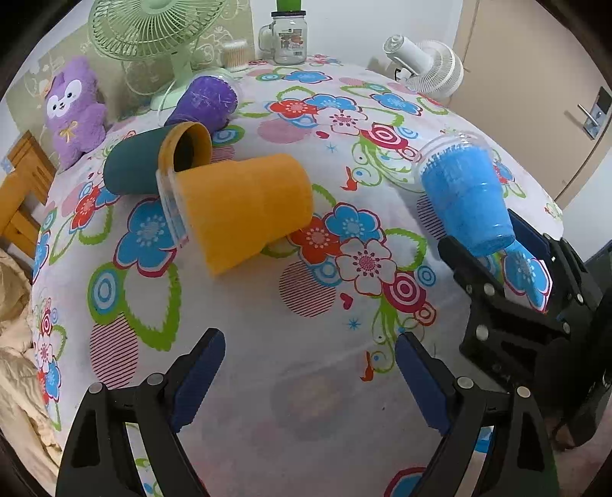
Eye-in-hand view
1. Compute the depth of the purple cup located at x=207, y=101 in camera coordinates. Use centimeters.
About 18.3 cm.
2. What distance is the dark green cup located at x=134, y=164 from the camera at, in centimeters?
The dark green cup located at x=134, y=164 sits about 14.6 cm away.
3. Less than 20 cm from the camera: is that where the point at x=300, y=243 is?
yes
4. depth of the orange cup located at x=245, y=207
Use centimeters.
I'd estimate 11.2 cm.
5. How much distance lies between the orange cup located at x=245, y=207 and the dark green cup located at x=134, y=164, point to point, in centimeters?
Close to 13.5 cm.
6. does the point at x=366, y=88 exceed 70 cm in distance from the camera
no
